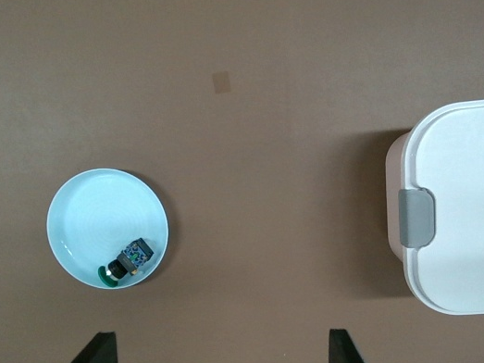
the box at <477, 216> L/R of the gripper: right
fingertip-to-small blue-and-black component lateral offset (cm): left by 16.5
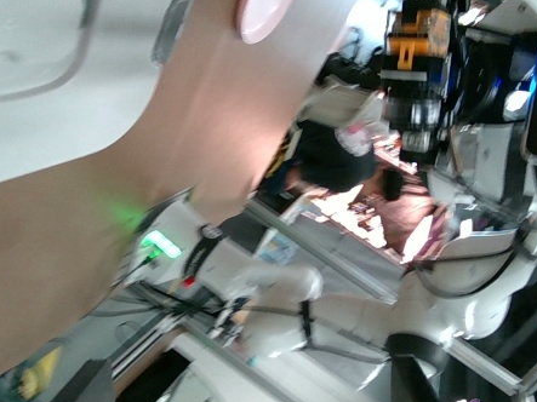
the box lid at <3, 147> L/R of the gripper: left
